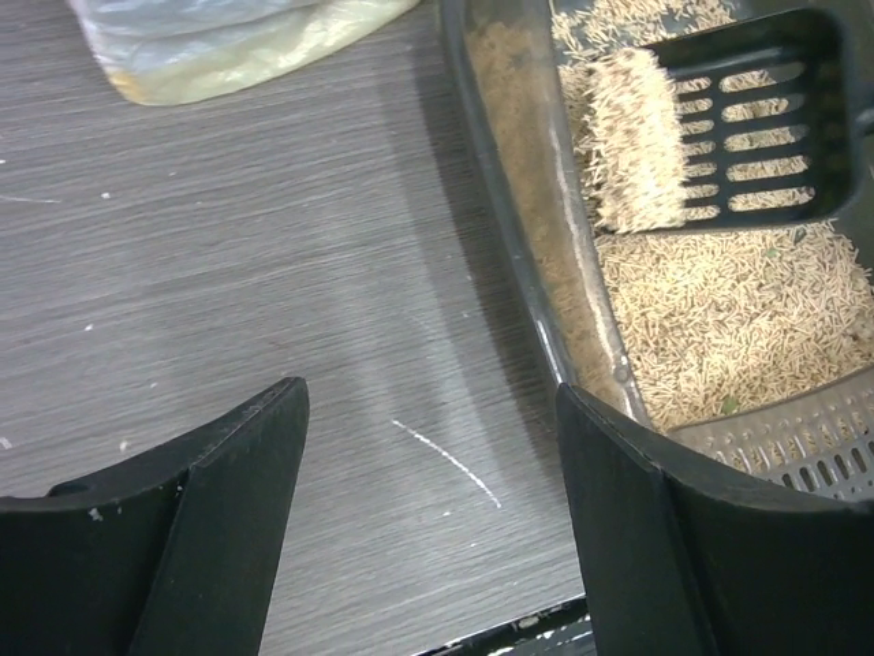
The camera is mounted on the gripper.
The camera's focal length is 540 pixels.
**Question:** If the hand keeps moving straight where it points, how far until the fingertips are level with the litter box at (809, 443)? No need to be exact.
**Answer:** About 4 cm, forward only.

